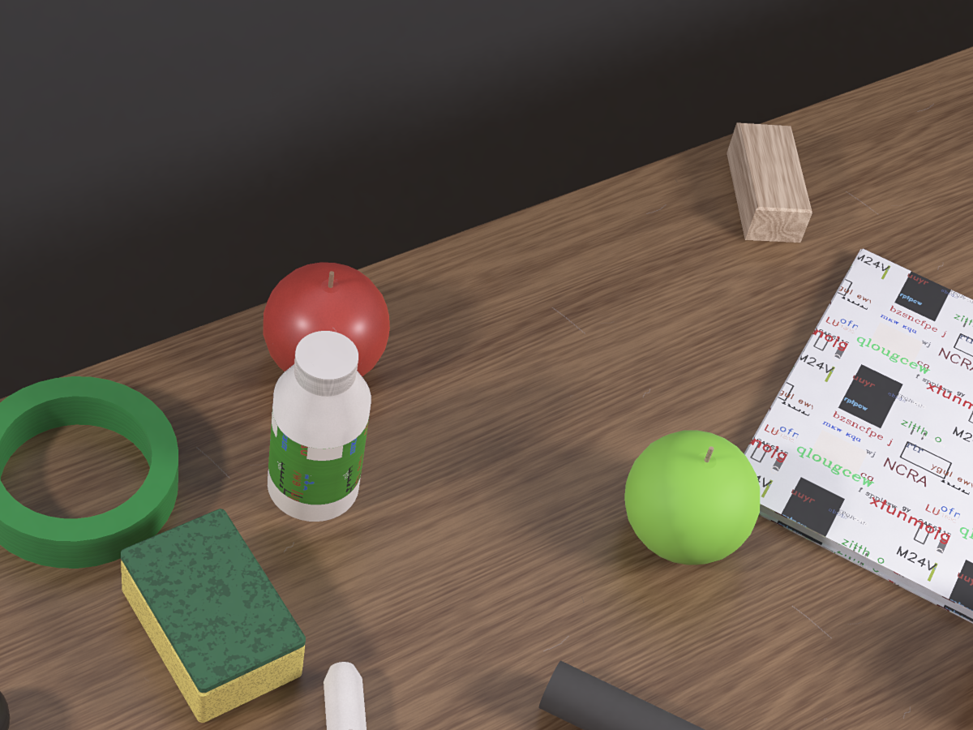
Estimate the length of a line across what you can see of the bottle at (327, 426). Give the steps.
Physical span ≈ 4.7 cm
Opposite edges: (272, 420), (367, 432)
Span in pixels = sqrt((367 - 272)^2 + (432 - 420)^2) = 96 px
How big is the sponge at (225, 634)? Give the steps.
Physical span ≈ 9.0 cm
Opposite edges: (166, 531), (260, 694)
Span in pixels = sqrt((260 - 166)^2 + (694 - 531)^2) = 188 px
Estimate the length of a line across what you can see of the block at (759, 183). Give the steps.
Physical span ≈ 4.1 cm
Opposite edges: (735, 189), (802, 175)
Span in pixels = sqrt((802 - 735)^2 + (189 - 175)^2) = 68 px
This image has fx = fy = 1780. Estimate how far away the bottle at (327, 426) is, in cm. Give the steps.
Distance = focal length * physical span / span in pixels = 1780 * 4.7 / 96 = 87.1 cm
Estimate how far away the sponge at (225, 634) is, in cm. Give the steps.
Distance = focal length * physical span / span in pixels = 1780 * 9.0 / 188 = 85.2 cm
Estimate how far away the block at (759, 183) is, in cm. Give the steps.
Distance = focal length * physical span / span in pixels = 1780 * 4.1 / 68 = 107.3 cm
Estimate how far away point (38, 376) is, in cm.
138.4
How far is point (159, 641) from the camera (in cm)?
84.1
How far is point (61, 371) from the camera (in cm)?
139.4
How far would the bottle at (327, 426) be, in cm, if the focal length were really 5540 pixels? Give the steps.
Distance = focal length * physical span / span in pixels = 5540 * 4.7 / 96 = 271.2 cm
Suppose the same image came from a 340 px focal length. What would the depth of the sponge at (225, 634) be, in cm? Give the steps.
Distance = focal length * physical span / span in pixels = 340 * 9.0 / 188 = 16.3 cm
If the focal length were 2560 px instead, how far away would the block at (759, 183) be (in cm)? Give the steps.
Distance = focal length * physical span / span in pixels = 2560 * 4.1 / 68 = 154.4 cm
